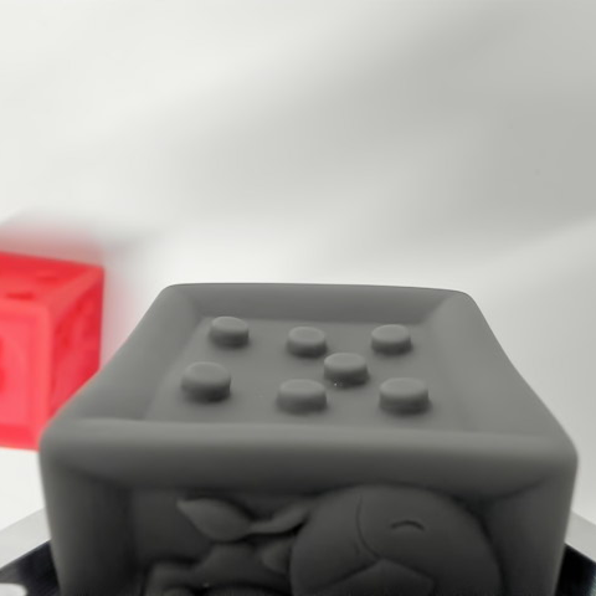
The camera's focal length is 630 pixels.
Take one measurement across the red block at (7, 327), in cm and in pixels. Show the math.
Real size ≈ 7.4 cm
Endpoints: (1, 445), (11, 254)
Size in the image = √((11 - 1)² + (445 - 254)²) = 191 px
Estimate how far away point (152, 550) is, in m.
0.074
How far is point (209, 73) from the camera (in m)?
0.232
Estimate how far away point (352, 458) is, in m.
0.069
